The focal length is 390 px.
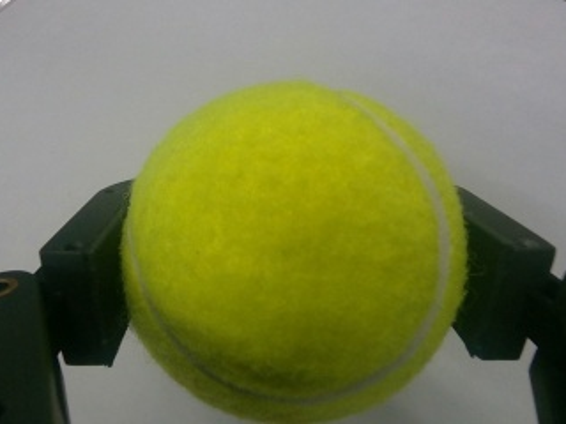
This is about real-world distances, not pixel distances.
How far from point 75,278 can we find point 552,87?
9.21 inches

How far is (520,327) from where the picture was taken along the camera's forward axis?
0.256 feet

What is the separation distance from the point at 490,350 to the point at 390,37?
20.1 cm

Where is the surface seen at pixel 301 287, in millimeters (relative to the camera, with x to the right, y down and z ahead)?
(3, 13, 66)

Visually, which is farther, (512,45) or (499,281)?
(512,45)

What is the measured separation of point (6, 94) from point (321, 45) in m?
0.21

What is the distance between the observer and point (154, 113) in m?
0.23

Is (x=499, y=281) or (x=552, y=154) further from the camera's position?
(x=552, y=154)

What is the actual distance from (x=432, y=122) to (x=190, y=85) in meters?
0.14

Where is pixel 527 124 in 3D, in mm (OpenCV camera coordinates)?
(119, -43, 198)

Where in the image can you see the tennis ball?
[292, 248]

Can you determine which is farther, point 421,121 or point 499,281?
point 421,121

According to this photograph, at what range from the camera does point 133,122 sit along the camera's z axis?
0.23 metres

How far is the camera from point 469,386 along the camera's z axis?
153 mm

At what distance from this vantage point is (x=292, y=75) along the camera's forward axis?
0.23m

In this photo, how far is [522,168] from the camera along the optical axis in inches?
7.41

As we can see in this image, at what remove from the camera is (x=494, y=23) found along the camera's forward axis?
8.92 inches

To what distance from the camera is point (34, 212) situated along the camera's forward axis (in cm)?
20.6
